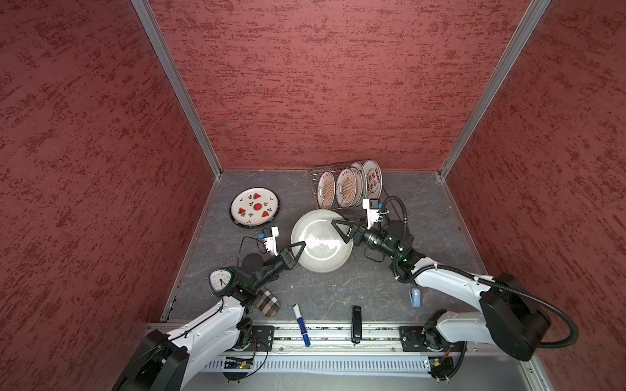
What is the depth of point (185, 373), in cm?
43.9
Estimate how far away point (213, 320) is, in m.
0.523
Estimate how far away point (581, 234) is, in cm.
61.7
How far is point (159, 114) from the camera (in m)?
0.832
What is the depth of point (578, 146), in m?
0.626
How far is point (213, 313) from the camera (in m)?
0.542
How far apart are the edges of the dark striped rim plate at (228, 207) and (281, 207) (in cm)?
23.7
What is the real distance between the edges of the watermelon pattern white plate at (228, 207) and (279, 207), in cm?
23.1
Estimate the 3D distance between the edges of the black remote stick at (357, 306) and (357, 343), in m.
0.107
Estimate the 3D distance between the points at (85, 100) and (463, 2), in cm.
108.4
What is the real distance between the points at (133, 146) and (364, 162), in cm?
85.2
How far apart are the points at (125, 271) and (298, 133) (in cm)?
79.8
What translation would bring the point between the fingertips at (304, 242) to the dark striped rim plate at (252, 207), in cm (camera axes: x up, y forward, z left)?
10.4, 29.1, 25.7
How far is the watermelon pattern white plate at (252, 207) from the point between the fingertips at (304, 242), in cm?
40.2
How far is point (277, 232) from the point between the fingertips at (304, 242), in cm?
10.0
